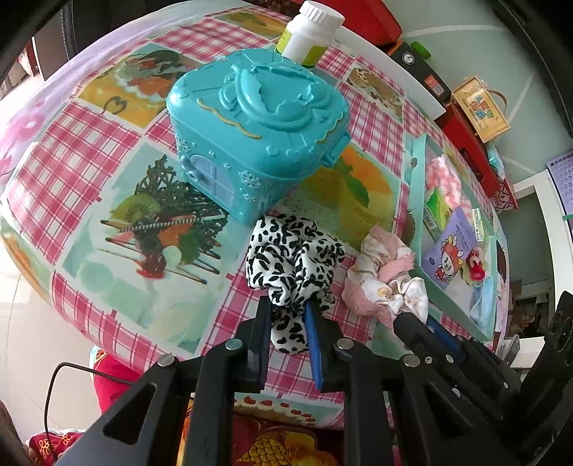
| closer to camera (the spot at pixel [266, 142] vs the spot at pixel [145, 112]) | spot at pixel [266, 142] |
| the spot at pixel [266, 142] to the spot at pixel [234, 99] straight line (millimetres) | 25 |
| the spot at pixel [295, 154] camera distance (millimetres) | 79 |
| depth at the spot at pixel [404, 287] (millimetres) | 137 |
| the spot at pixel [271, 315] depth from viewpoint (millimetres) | 104 |
